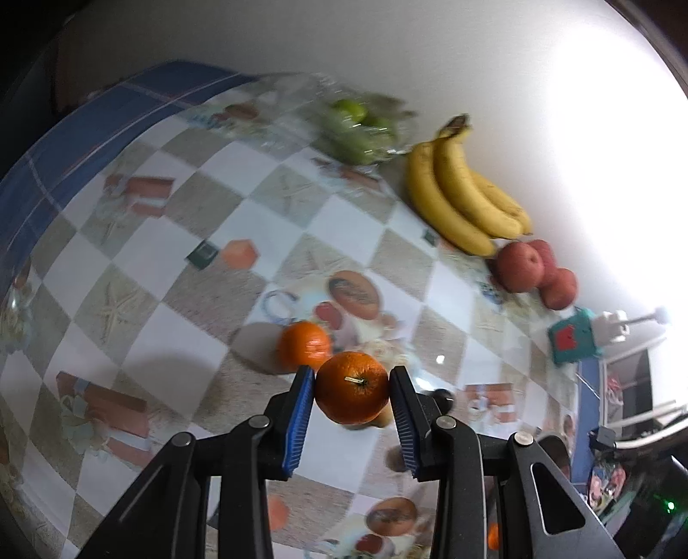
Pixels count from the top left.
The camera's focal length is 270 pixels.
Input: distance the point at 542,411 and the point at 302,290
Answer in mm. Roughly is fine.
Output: 369mm
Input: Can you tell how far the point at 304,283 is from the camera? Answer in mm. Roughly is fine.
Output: 217mm
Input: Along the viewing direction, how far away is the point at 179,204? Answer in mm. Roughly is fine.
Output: 194mm
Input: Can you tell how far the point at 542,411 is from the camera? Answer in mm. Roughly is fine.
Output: 284mm
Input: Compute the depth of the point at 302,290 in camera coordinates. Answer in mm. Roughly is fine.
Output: 214mm
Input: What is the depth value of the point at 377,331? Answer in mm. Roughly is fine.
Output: 227mm
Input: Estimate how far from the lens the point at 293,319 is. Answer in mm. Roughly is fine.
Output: 202mm
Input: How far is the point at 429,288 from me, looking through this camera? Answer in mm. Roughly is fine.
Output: 268mm
